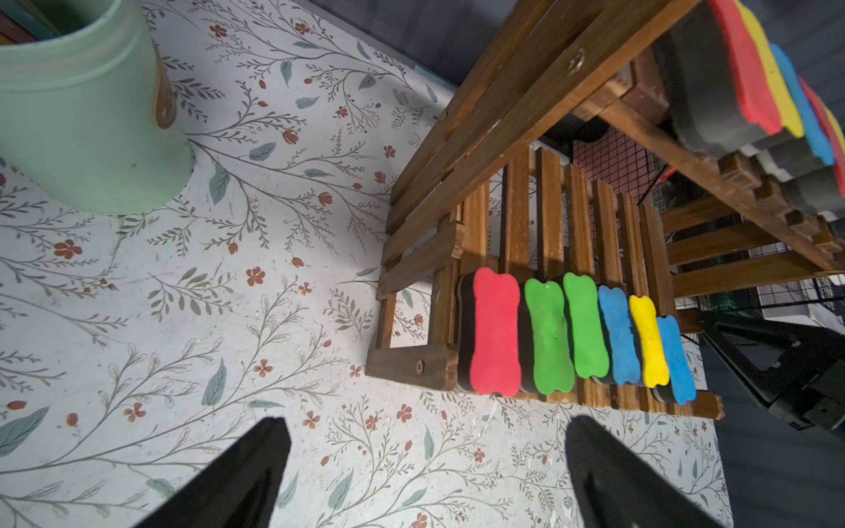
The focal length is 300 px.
1. How far left or right should I steer the arm to line up with the yellow eraser at (x=655, y=369)?
(a) 19.1 centimeters left
(b) 19.1 centimeters right
b
